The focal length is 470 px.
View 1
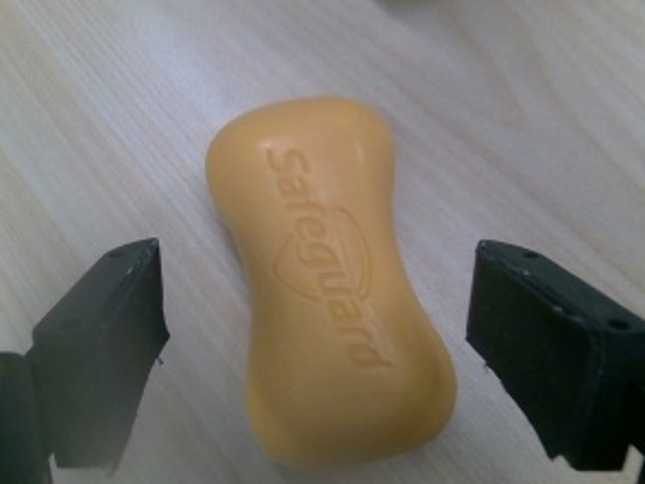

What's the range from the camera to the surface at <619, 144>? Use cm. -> The z-distance from the camera to the surface at <619, 144> is 15.3 cm.
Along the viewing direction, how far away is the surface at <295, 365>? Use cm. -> The surface at <295, 365> is at a depth of 10.7 cm.
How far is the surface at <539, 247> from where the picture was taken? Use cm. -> As far as I can tell, the surface at <539, 247> is 14.6 cm from the camera.
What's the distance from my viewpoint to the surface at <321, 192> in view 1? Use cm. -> The range from the camera to the surface at <321, 192> in view 1 is 11.6 cm.
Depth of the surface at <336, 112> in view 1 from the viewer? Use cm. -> The z-distance from the camera to the surface at <336, 112> in view 1 is 12.4 cm.
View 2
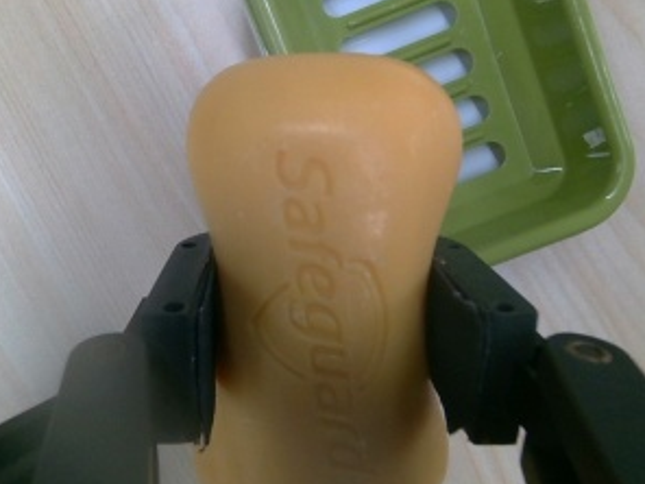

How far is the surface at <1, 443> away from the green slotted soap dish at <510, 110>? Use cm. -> The green slotted soap dish at <510, 110> lies at a distance from the surface at <1, 443> of about 17.3 cm.
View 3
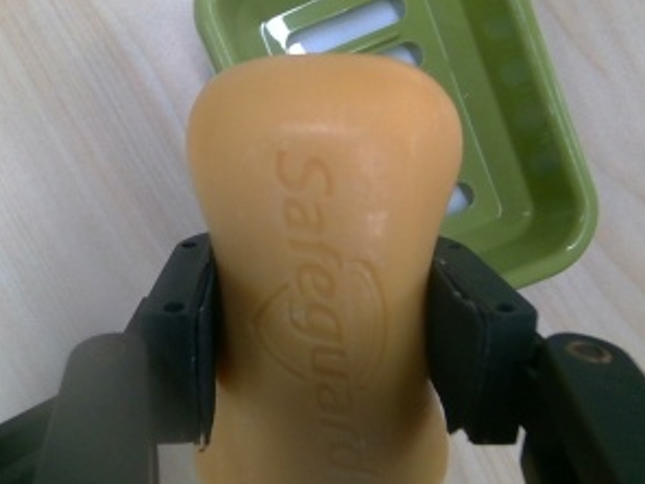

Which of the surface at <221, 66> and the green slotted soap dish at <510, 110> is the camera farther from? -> Looking at the surface at <221, 66> and the green slotted soap dish at <510, 110>, the one further back is the green slotted soap dish at <510, 110>.
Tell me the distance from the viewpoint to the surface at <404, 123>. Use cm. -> The surface at <404, 123> lies at roughly 7.6 cm from the camera.
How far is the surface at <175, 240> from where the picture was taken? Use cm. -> In camera coordinates, the surface at <175, 240> has a depth of 17.3 cm.
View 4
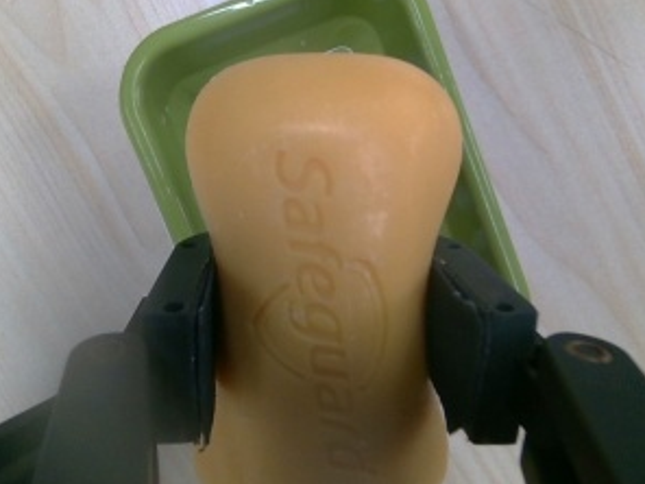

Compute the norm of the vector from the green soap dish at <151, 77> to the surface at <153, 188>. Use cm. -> The vector from the green soap dish at <151, 77> to the surface at <153, 188> has a length of 3.2 cm.
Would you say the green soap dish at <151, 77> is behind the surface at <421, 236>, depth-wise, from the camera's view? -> Yep
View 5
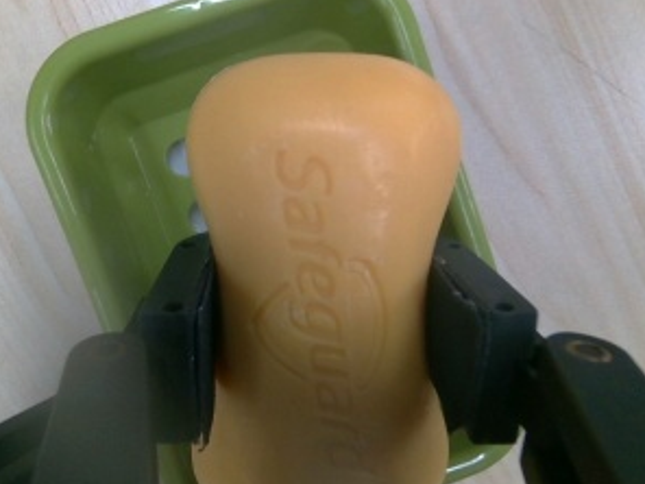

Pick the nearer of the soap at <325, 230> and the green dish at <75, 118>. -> Comparing the soap at <325, 230> and the green dish at <75, 118>, the smaller distance from the camera belongs to the soap.
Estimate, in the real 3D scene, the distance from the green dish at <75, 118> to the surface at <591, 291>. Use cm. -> Going straight from the green dish at <75, 118> to the surface at <591, 291> covers 16.1 cm.
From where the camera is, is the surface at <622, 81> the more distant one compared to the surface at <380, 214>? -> Yep
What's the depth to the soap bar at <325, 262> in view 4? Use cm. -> The distance from the camera to the soap bar at <325, 262> in view 4 is 7.8 cm.
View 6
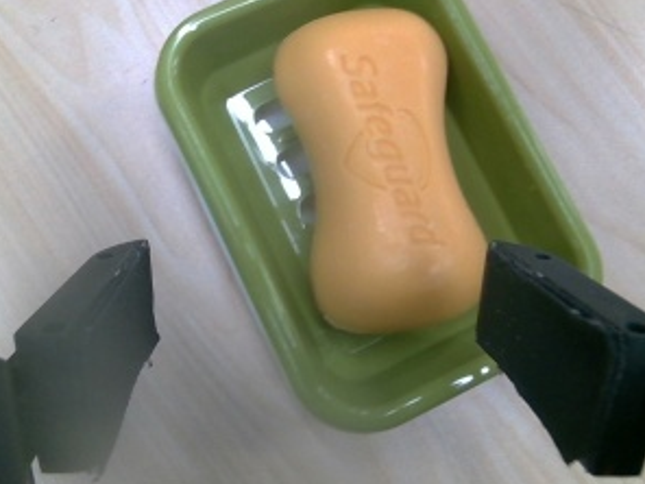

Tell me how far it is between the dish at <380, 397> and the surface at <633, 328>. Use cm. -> Between the dish at <380, 397> and the surface at <633, 328>, the distance is 7.5 cm.
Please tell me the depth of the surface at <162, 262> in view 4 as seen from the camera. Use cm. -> The depth of the surface at <162, 262> in view 4 is 16.6 cm.
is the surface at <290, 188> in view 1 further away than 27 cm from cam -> Nope
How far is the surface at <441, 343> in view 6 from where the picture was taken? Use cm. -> The surface at <441, 343> in view 6 appears at a camera distance of 15.0 cm.
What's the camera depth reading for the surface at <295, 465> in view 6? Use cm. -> The camera is separated from the surface at <295, 465> in view 6 by 15.7 cm.
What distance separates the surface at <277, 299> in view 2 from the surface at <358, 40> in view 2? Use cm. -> A string stretched from the surface at <277, 299> in view 2 to the surface at <358, 40> in view 2 would measure 12.4 cm.
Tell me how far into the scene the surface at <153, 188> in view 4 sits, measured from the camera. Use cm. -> Relative to the camera, the surface at <153, 188> in view 4 sits at a depth of 13.2 cm.
